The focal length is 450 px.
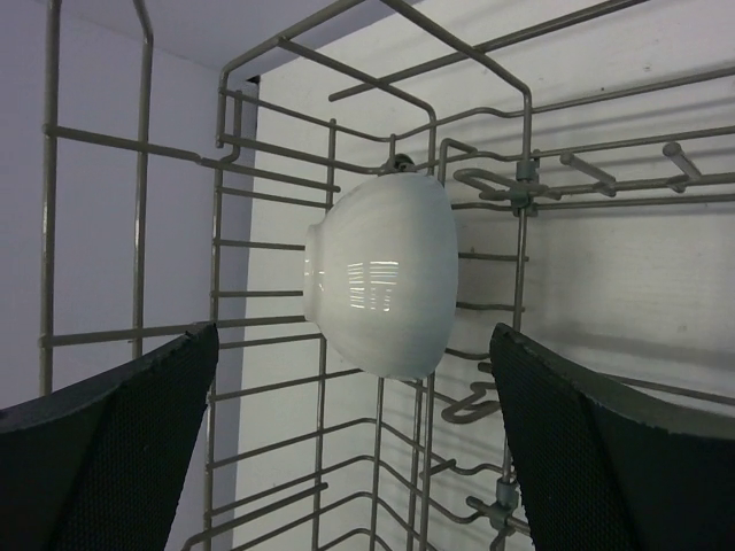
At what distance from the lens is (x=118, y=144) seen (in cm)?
18.8

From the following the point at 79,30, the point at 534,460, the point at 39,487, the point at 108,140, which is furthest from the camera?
the point at 79,30

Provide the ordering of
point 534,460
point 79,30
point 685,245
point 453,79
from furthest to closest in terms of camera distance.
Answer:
1. point 79,30
2. point 453,79
3. point 685,245
4. point 534,460

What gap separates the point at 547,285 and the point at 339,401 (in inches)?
8.92

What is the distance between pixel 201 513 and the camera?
57.0 centimetres

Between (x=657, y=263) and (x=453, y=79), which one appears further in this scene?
(x=453, y=79)

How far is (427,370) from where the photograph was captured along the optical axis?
22.6 cm

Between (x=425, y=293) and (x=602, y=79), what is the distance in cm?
15.7

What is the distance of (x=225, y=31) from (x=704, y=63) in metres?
0.423

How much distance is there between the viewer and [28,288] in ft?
1.426

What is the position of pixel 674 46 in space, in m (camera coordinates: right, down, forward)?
(0.147, -0.114, 0.217)

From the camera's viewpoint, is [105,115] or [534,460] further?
[105,115]

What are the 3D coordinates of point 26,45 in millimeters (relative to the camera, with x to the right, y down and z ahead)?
(-332, -223, 424)

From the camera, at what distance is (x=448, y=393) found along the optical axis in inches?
11.91

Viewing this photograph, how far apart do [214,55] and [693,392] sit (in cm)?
54.6

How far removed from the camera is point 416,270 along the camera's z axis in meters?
0.205

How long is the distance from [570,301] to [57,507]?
0.782 ft

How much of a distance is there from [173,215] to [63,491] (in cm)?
50.2

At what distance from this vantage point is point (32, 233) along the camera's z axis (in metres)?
0.435

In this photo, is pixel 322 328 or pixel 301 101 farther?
pixel 301 101

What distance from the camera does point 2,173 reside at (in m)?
0.417

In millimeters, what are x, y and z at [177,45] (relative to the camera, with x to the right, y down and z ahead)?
(-219, -259, 491)

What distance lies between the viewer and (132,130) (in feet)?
1.609
